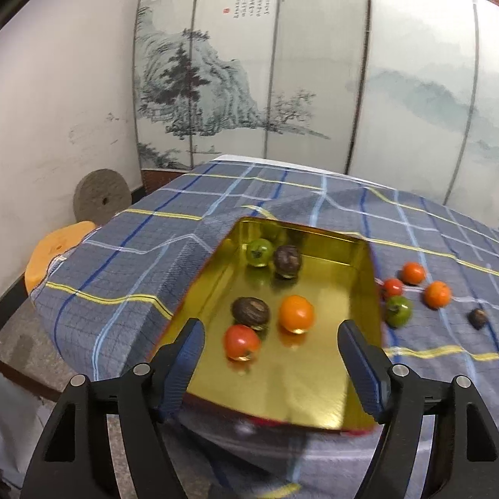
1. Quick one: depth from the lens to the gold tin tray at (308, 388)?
18.8 cm
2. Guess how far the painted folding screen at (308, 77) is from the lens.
82.4 cm
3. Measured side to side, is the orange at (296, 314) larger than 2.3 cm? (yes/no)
yes
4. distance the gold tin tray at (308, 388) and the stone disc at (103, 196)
162.3 cm
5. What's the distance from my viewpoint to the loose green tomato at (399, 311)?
22.7 cm
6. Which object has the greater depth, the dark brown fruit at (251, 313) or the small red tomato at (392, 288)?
the small red tomato
